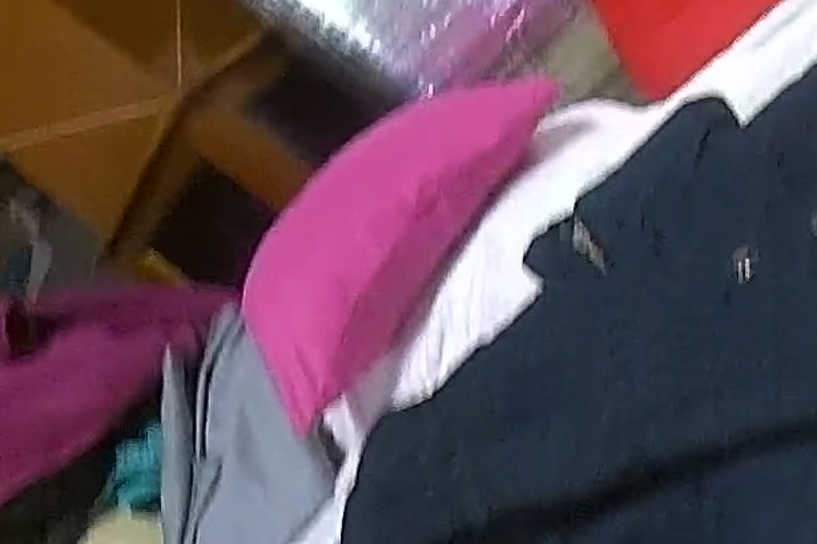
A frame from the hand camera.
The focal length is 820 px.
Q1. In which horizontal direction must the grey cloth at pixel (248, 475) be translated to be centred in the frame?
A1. right

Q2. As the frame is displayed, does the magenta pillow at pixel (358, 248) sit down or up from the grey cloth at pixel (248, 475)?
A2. up

